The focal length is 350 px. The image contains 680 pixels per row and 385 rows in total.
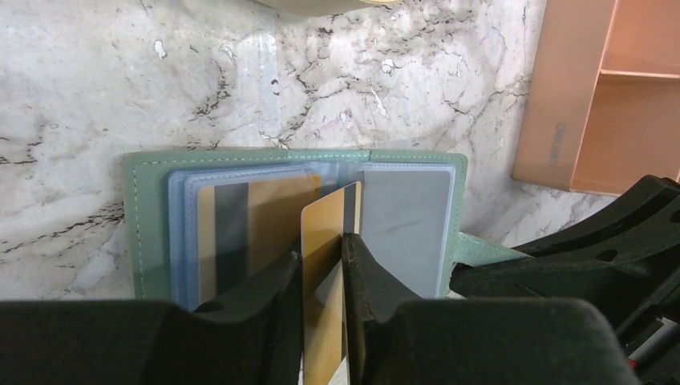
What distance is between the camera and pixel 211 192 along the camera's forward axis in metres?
0.117

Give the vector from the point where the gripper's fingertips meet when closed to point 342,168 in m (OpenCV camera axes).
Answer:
(0.007, -0.031, 0.010)

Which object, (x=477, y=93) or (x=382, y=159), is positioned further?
(x=477, y=93)

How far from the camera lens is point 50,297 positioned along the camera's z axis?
4.07 inches

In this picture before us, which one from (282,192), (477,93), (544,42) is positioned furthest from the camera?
(544,42)

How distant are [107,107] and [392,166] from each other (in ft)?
0.389

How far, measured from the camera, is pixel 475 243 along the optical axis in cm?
20.6

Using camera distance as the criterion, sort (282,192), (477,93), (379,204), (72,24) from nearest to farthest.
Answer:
(72,24), (282,192), (379,204), (477,93)

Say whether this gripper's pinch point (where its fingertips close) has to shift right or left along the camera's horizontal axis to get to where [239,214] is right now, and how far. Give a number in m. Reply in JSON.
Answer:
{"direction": "left", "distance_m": 0.031}

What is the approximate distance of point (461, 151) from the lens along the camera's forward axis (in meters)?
0.222

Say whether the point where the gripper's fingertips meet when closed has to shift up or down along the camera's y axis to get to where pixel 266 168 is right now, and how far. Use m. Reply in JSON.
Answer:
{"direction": "up", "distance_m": 0.030}

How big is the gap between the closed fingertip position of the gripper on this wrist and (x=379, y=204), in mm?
38

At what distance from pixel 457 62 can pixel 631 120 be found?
0.157 m

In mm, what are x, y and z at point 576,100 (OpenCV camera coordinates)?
(160, -66, 236)

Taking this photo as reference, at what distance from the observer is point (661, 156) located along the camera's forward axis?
244mm

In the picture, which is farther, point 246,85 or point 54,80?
point 246,85

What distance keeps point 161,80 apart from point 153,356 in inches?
3.97

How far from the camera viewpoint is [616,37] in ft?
0.844

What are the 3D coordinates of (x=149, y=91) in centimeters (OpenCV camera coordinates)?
(-6.0, -3.3, 10.7)

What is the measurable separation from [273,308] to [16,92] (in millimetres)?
87

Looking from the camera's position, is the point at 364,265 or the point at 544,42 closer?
the point at 364,265

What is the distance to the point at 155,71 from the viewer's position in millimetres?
106

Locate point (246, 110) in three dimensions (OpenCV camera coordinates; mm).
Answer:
(-35, -32, 127)

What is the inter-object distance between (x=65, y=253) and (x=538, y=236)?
369mm

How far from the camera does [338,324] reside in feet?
0.507

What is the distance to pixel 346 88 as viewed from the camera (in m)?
0.153

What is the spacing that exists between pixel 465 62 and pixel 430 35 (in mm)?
37
